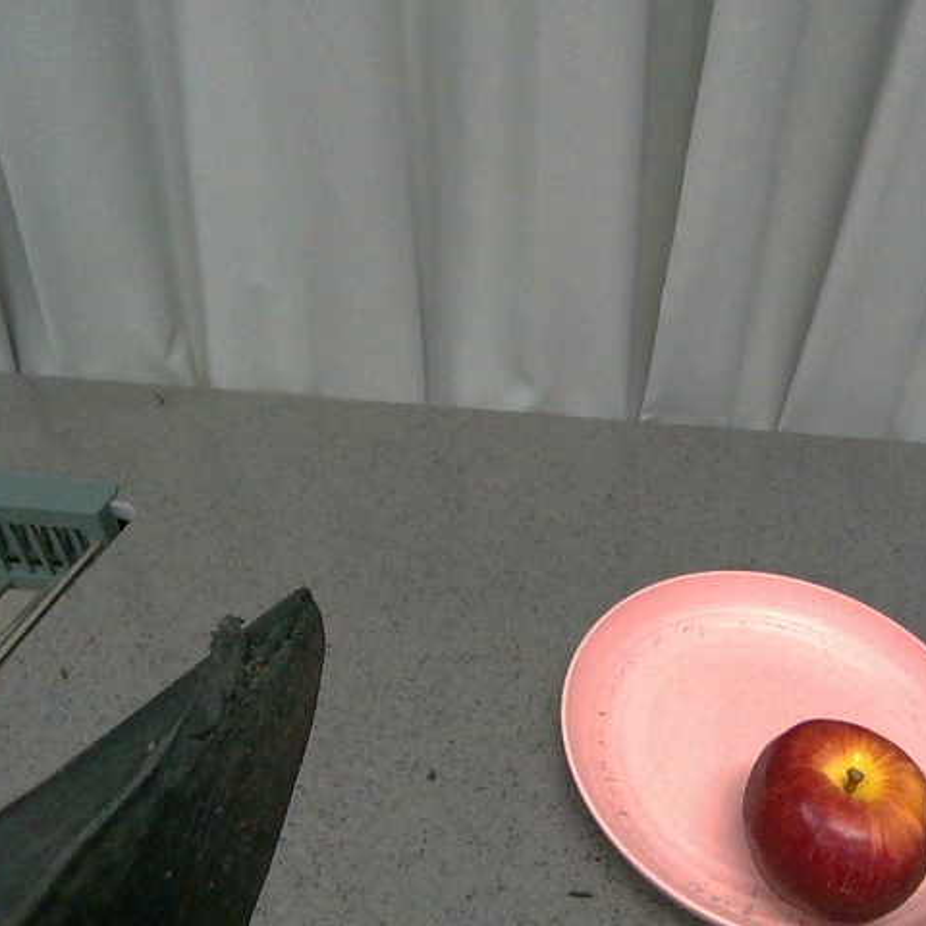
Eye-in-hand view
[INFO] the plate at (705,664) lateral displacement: right by 7 centimetres
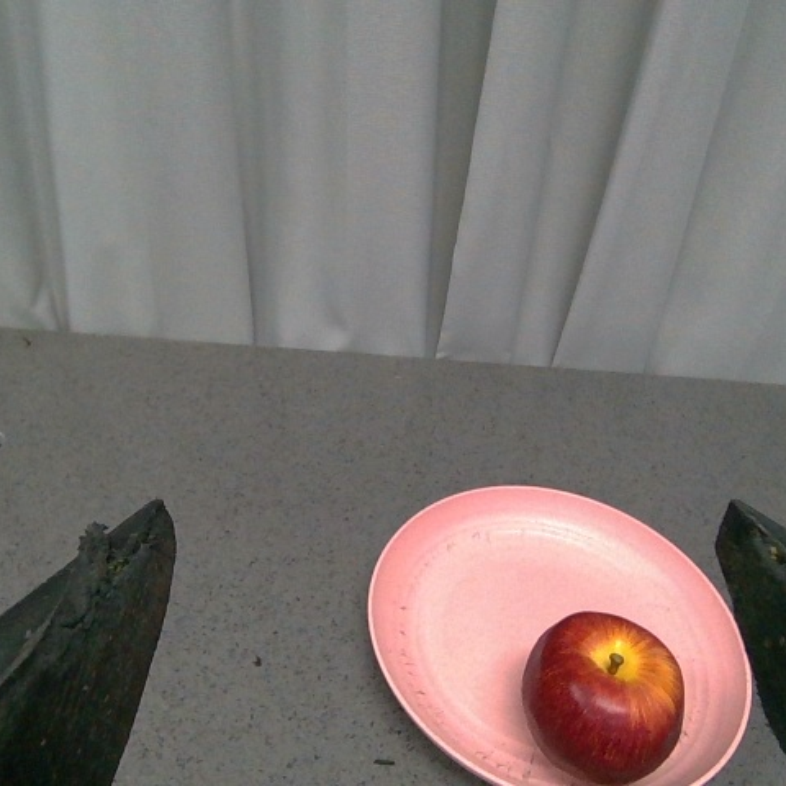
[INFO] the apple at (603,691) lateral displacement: right by 9 centimetres
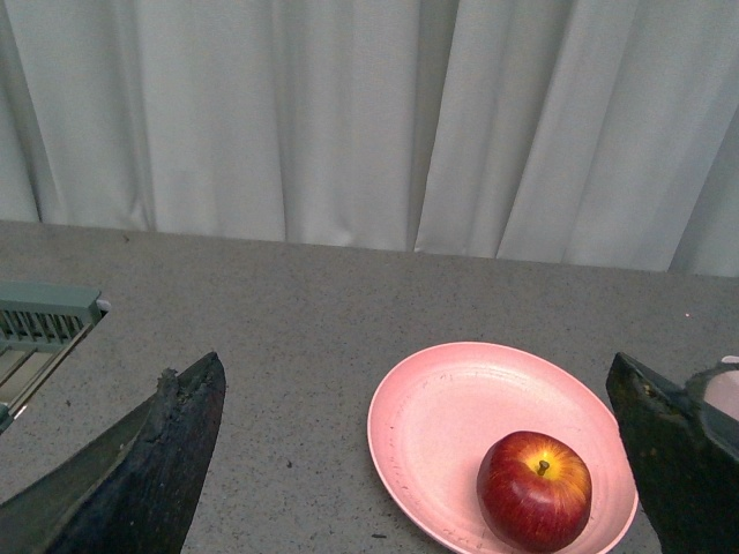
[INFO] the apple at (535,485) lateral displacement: right by 10 centimetres
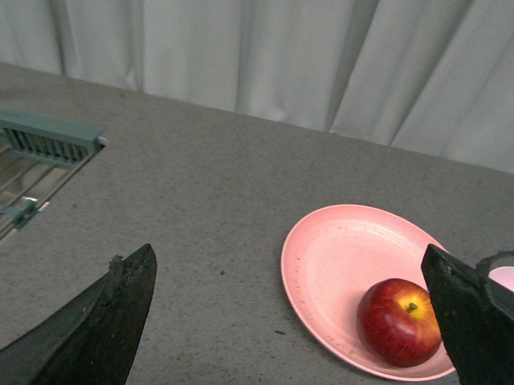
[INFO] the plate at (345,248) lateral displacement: right by 11 centimetres
